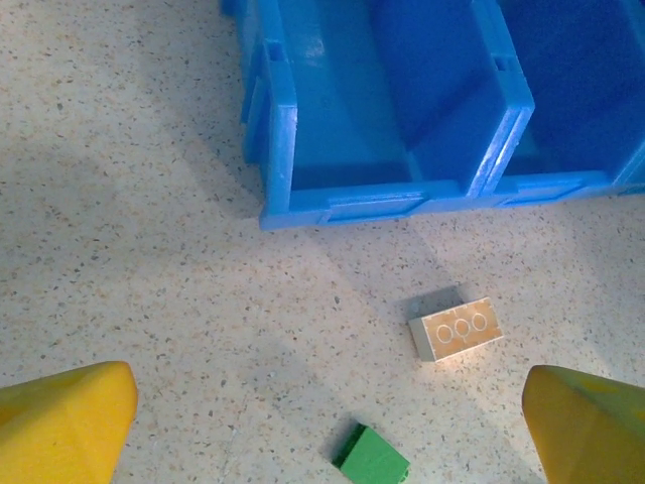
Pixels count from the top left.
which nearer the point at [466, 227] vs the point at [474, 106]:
the point at [474, 106]
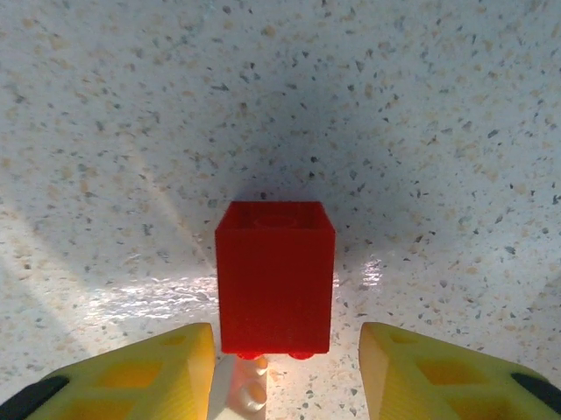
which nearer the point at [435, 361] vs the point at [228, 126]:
the point at [435, 361]
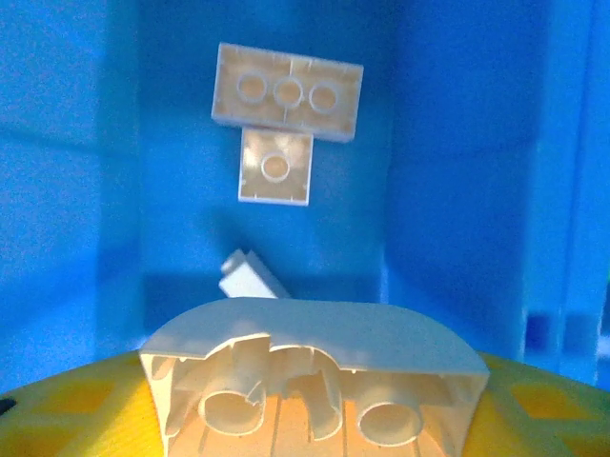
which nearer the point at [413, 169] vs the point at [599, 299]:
the point at [599, 299]
